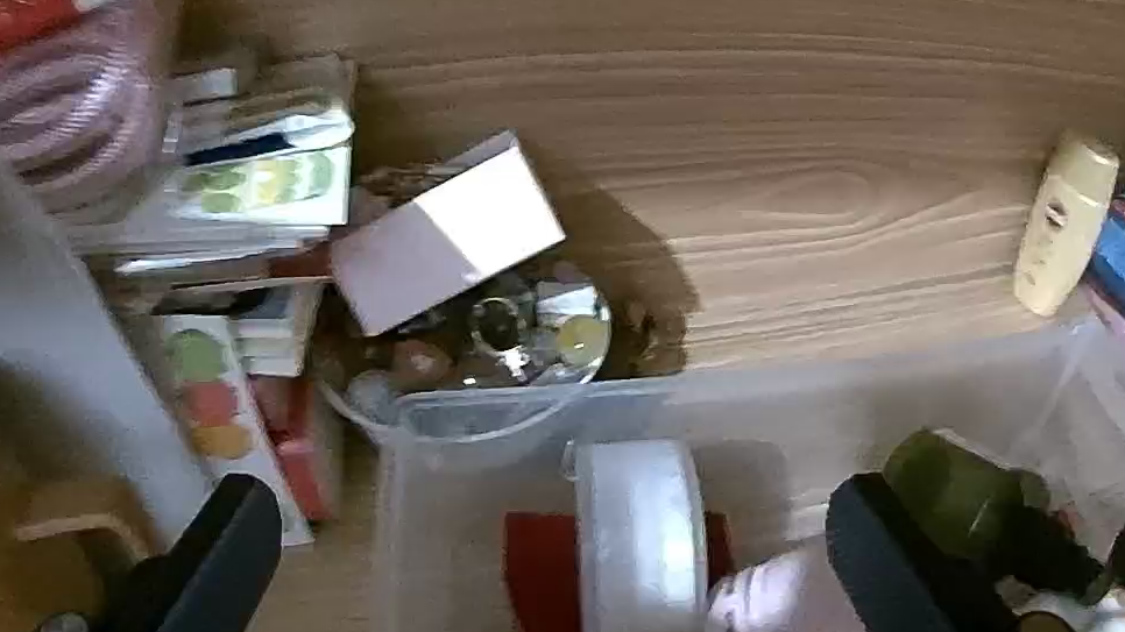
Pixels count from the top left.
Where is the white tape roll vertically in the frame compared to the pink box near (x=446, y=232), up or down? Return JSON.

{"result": "down"}

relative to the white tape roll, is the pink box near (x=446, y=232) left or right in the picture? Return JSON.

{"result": "left"}

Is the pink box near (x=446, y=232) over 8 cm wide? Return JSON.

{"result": false}

